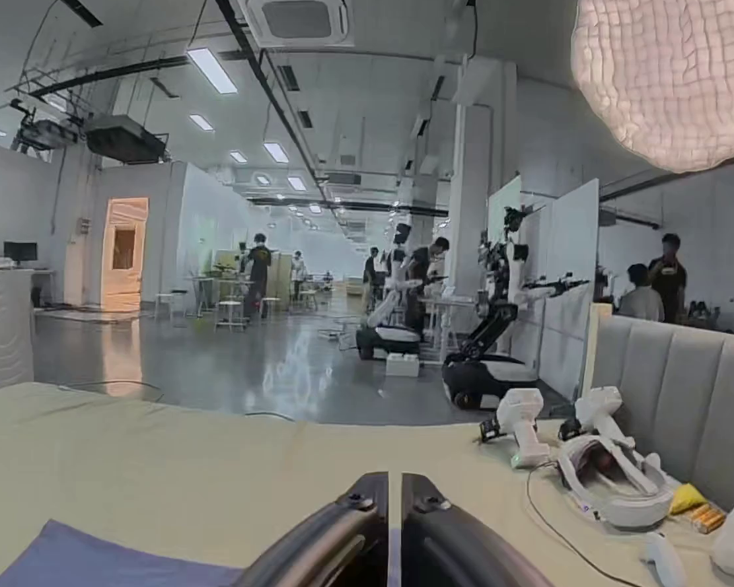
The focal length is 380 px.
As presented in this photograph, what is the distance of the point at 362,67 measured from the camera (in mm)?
6097

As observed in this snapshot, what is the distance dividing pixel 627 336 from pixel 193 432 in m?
1.188

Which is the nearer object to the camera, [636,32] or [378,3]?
[636,32]

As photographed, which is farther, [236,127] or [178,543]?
[236,127]

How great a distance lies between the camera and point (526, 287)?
2562 mm

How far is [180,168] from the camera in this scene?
651.2cm

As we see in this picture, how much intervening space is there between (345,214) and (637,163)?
6207 mm

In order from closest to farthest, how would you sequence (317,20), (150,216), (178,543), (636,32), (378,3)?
(178,543) → (636,32) → (317,20) → (378,3) → (150,216)

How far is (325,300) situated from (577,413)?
6.227 meters

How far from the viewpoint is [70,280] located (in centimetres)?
580.6

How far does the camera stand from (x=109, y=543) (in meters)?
0.391

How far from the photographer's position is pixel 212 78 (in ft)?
13.451

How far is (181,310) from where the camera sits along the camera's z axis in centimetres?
624.5

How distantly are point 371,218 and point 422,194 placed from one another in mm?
1151

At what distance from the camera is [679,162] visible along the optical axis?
3.021 feet

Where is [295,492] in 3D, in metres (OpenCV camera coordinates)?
(-0.141, 0.374, 0.637)

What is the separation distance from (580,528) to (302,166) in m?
8.081

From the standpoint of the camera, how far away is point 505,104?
5.733 metres

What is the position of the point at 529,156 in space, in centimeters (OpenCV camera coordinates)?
(303.8, -264.4, 640.3)

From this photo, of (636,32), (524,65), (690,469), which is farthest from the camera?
(524,65)

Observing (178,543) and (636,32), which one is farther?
(636,32)

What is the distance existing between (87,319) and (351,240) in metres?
5.033

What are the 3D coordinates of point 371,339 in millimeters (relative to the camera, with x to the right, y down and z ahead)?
(48, 501, 4049)
